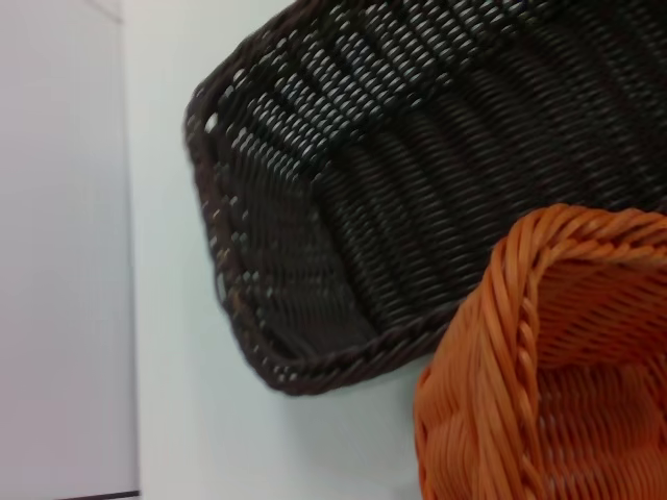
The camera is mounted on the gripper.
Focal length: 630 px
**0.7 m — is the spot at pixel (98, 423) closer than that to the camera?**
yes

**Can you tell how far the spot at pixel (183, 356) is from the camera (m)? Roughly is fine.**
about 0.47 m

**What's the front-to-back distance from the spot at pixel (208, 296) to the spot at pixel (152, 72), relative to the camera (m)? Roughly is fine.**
about 0.10 m

